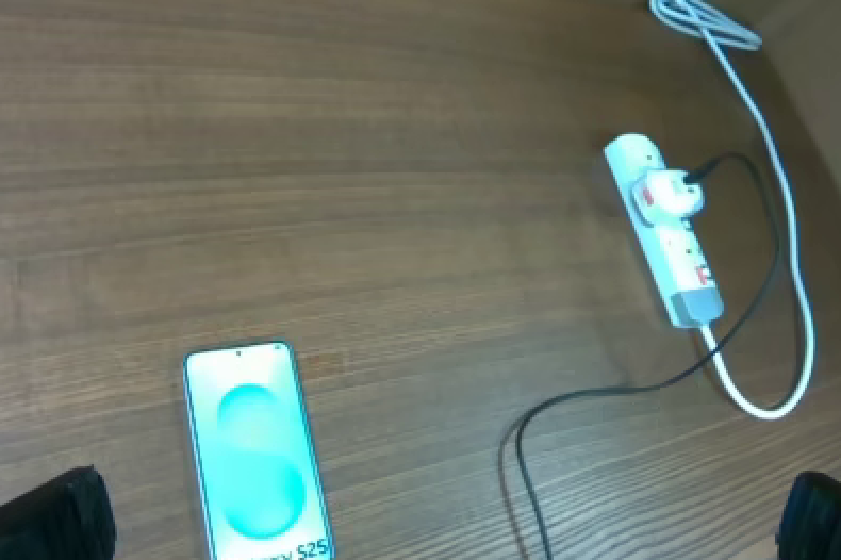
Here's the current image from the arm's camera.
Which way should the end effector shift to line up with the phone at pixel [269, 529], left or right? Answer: Left
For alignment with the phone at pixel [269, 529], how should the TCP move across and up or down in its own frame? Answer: Left: 11.2 cm, then down: 25.2 cm
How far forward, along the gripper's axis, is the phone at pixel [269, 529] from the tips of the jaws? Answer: About 22.8 cm
